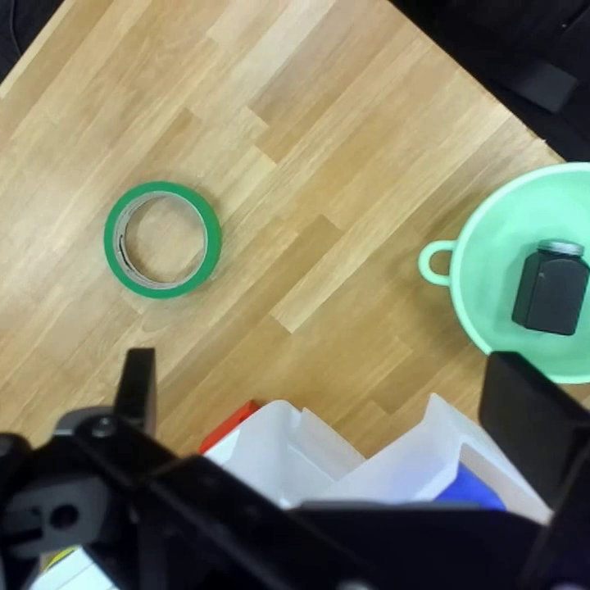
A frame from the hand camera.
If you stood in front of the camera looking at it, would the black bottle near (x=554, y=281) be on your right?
No
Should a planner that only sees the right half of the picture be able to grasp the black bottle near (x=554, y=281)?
Yes
